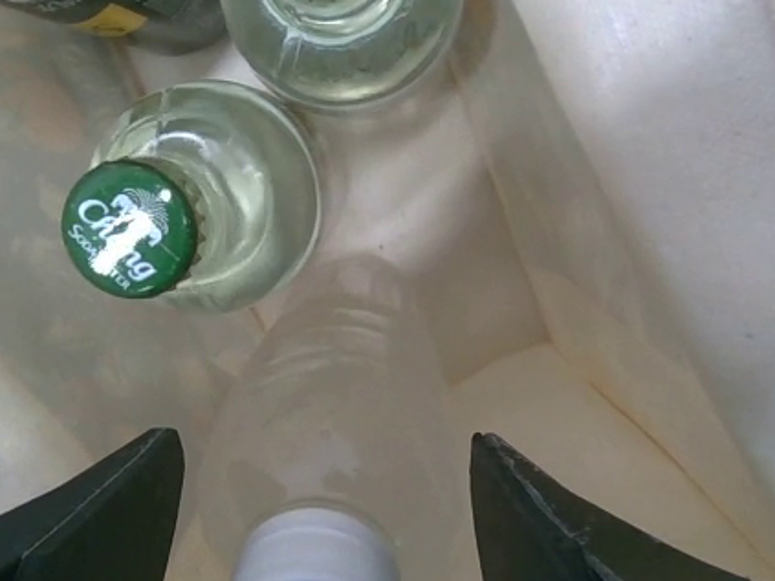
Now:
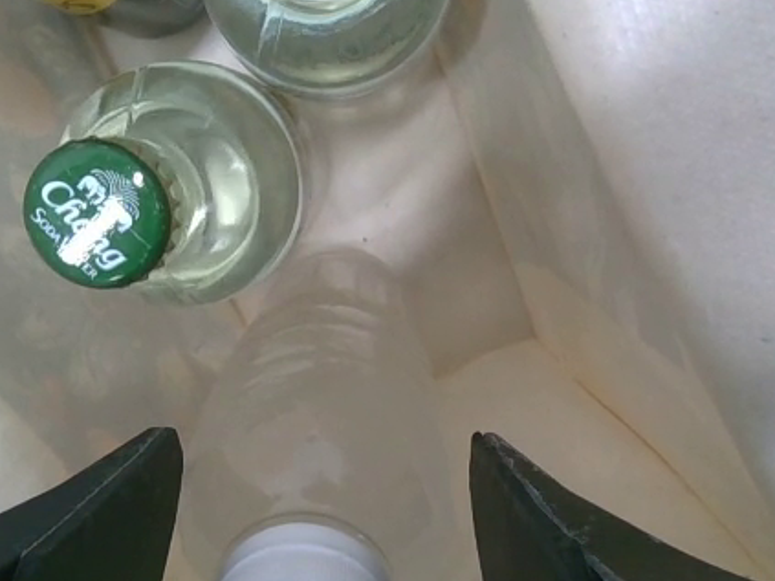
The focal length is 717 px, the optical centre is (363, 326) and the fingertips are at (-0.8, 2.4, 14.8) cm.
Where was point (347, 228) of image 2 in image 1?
[363, 236]
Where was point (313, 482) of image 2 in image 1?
[326, 473]
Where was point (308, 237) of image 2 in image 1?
[326, 246]
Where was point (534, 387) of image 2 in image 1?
[548, 389]
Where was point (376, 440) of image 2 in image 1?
[391, 440]
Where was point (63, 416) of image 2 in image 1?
[88, 411]
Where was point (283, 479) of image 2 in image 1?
[297, 469]
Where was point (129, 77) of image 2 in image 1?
[156, 98]
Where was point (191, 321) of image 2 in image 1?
[213, 327]
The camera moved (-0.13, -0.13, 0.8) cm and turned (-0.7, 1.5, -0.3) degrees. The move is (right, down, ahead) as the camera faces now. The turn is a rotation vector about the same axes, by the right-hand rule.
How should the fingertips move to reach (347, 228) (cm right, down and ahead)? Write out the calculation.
Same point in image 1: (363, 236)
Lens distortion: small
Without the rotation = (363, 236) rotated by (0.7, -1.5, 0.3) degrees = (345, 227)
Parallax in x = 345 - 347 = -2 px, too small to triangulate
Depth by eye ≈ 29.0 cm
Right of the camera = (x - centre x) · depth / focal length = (347 - 363) · 29.0 / 717 = -0.6 cm
Down from the camera = (y - centre y) · depth / focal length = (228 - 326) · 29.0 / 717 = -4.0 cm
From the fingertips = (right, down, depth) - fingertips = (-0.6, -4.0, 29.0) - (-0.8, 2.4, 14.8) = (0.2, -6.4, 14.2) cm
Would closing now pinch that exact spot? no
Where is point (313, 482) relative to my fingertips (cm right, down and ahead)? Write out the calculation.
Same point in image 1: (326, 473)
Lens distortion: small, but there's too little parallax to triangulate reliably
Depth by eye ≈ 13.6 cm
Right of the camera = (x - centre x) · depth / focal length = (313 - 363) · 13.6 / 717 = -0.9 cm
Down from the camera = (y - centre y) · depth / focal length = (482 - 326) · 13.6 / 717 = 3.0 cm
From the fingertips = (right, down, depth) - fingertips = (-0.9, 3.0, 13.6) - (-0.8, 2.4, 14.8) = (-0.1, 0.6, -1.2) cm
Would closing now pinch that exact spot? yes
